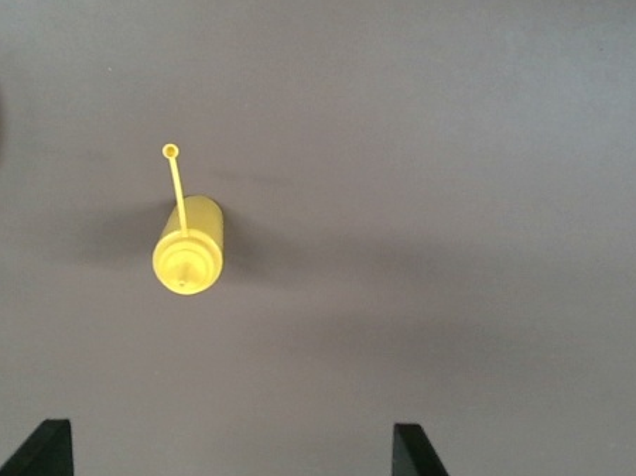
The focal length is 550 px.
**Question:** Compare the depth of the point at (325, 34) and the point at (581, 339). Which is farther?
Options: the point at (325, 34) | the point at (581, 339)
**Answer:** the point at (581, 339)

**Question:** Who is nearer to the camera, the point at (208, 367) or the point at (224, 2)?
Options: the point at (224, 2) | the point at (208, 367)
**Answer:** the point at (224, 2)

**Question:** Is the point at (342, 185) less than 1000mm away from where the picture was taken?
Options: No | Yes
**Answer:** Yes

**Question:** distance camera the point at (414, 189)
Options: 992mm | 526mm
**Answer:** 526mm

